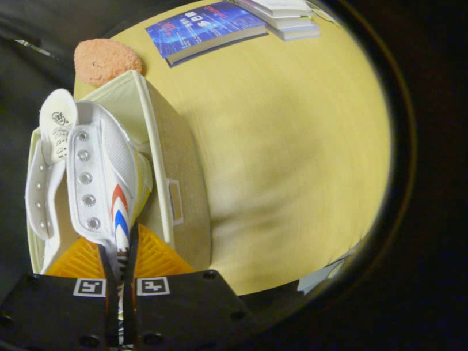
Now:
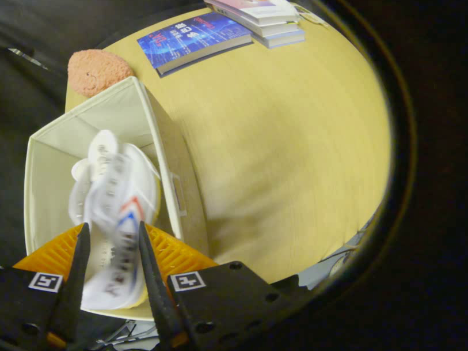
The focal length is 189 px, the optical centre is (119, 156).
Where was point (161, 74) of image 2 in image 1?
[171, 63]
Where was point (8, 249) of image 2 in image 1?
[16, 241]
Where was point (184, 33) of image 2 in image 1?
[195, 22]
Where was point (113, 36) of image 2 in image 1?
[121, 24]
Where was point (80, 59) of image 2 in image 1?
[86, 48]
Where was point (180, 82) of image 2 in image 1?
[190, 73]
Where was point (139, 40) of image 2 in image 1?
[148, 29]
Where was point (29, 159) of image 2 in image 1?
[32, 154]
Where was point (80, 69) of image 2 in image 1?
[86, 59]
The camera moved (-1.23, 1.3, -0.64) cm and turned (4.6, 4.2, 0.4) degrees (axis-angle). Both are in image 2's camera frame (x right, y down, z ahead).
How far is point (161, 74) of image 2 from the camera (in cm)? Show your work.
Same point in image 1: (171, 63)
Lens distortion: too large to triangulate
Depth ~ 38.2 cm
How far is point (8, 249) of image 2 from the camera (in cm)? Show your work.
Same point in image 1: (16, 241)
Lens distortion: too large to triangulate
Depth ~ 39.6 cm
